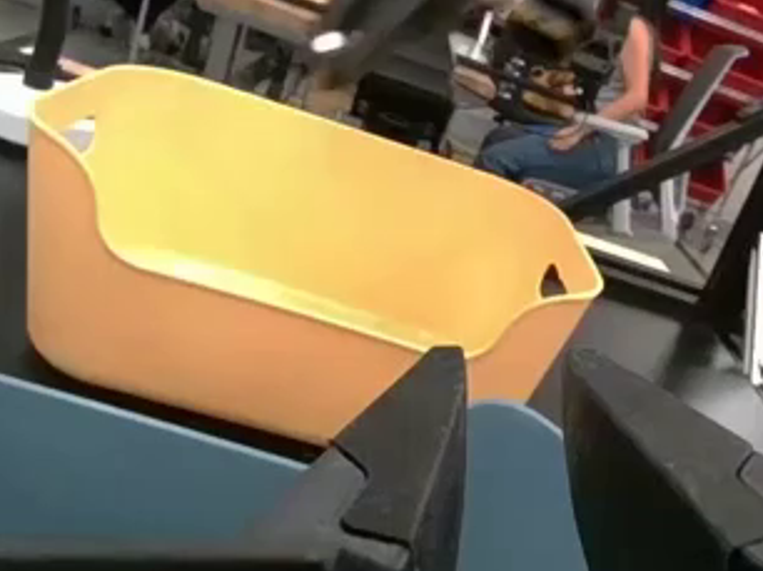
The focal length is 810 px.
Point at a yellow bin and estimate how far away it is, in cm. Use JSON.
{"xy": [270, 250], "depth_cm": 55.7}
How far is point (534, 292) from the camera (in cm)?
51.9
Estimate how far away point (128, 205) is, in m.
0.52
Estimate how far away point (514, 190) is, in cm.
55.0
